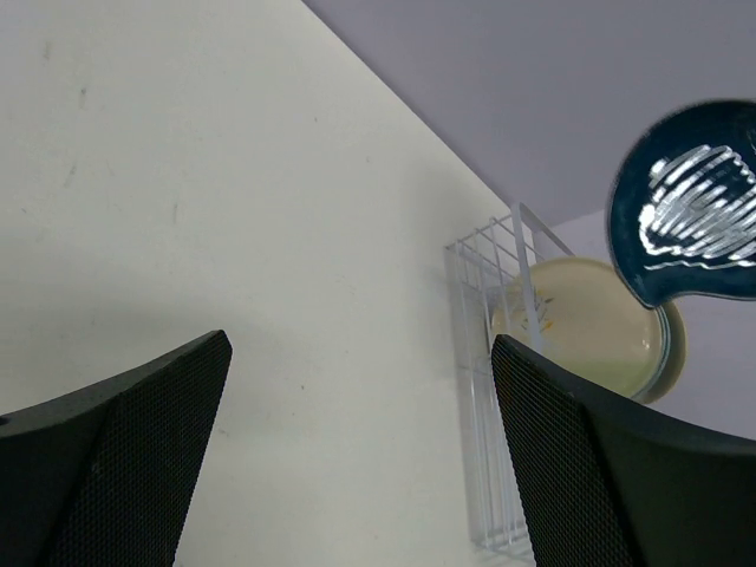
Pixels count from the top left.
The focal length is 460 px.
What's the approach distance from the fingertips to the dark blue plate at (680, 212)?
=> Approx. 7.4 in.
Is the target, the dark blue plate, left or right of where the fingers are?
=> Right.
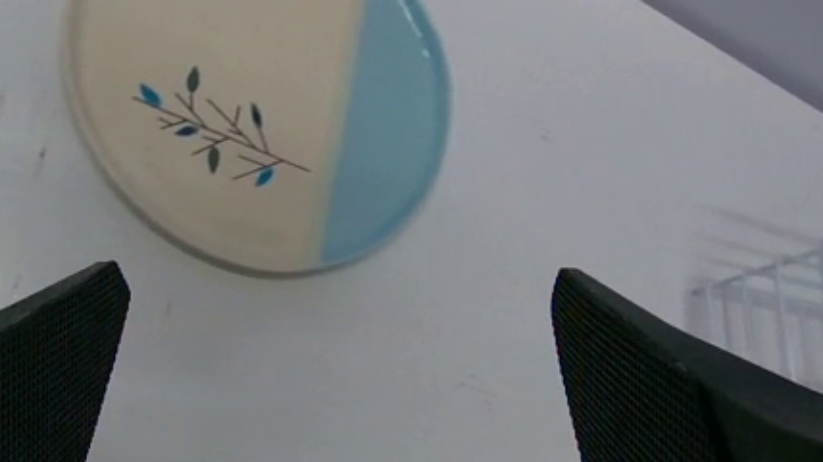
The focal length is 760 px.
What's the approach distance from the fingertips to the plate at (258, 70)?
=> Approx. 8.2 in.
Is the target, the plate at (258, 70), left or right of where the fingers are?
=> Left.
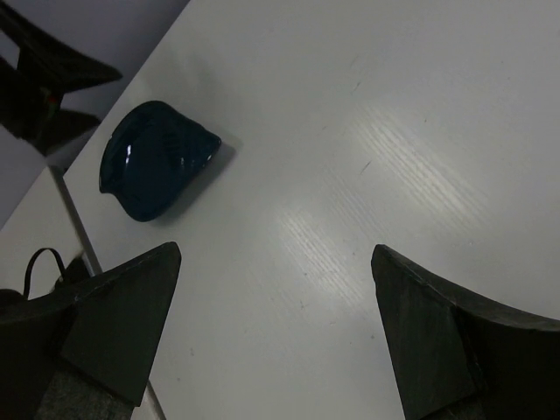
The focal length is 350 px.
What's the approach distance from the fingertips to the blue plate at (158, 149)?
=> Approx. 10.1 in.
Is the target, the blue plate, left or right of where the fingers are?
=> Left.
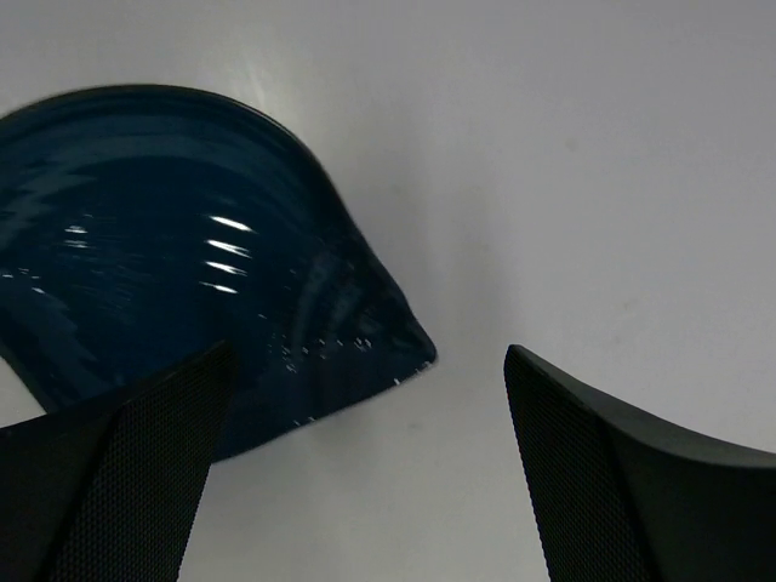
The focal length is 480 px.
What's the approach distance from the fingertips to the dark blue plate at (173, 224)?
=> Approx. 2.7 in.
Is the target, the dark blue plate, left or right of where the fingers are?
=> Left.
